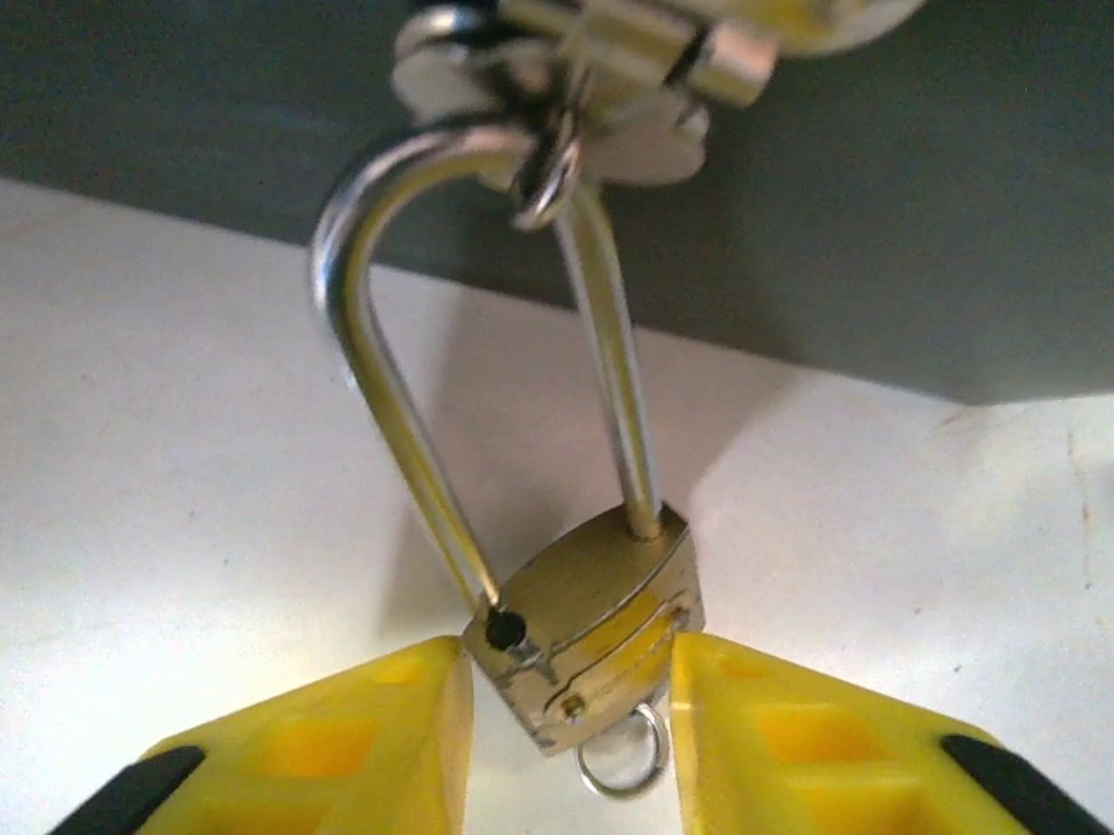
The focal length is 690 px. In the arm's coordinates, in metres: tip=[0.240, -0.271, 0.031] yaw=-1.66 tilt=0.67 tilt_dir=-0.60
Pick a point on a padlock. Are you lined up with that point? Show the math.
Padlock: at (601, 601)
Spot straight below the gripper: (570, 667)
Error right in the picture ≈ 0.002 m
Error up in the picture ≈ 0.009 m
Picture right, in the arm's axes = (cos(yaw), sin(yaw)) = (cos(-1.66), sin(-1.66)) = (-0.089, -0.996)
Picture up, in the arm's axes = (-sin(yaw), cos(yaw)) = (0.996, -0.089)
Move = error right × picture right + error up × picture up = 0.002 × (-0.089, -0.996) + 0.009 × (0.996, -0.089) = (0.009, -0.003) m
New position = tip + move = (0.240, -0.271) + (0.009, -0.003) = (0.249, -0.274) m
Distance to move = √(0.009² + (-0.003)²) = 0.009 m
Lined up (within 0.02 m)? 0.009 < 0.02, so yes
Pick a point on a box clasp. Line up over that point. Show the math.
Box clasp: at (592, 105)
Spot straight below the gripper: (570, 667)
Error right in the picture ≈ -0.018 m, after correcting for the viewing angle (in raw pixels, the point is right of the landing spot)
Error up in the picture ≈ 0.051 m
Picture right, in the arm's axes = (cos(yaw), sin(yaw)) = (cos(-1.66), sin(-1.66)) = (-0.089, -0.996)
Picture up, in the arm's axes = (-sin(yaw), cos(yaw)) = (0.996, -0.089)
Move = error right × picture right + error up × picture up = -0.018 × (-0.089, -0.996) + 0.051 × (0.996, -0.089) = (0.052, 0.013) m
New position = tip + move = (0.240, -0.271) + (0.052, 0.013) = (0.292, -0.258) m
Distance to move = √(0.052² + 0.013²) = 0.054 m
Lined up before moving (within 0.02 m)? 0.054 ≥ 0.02, so no
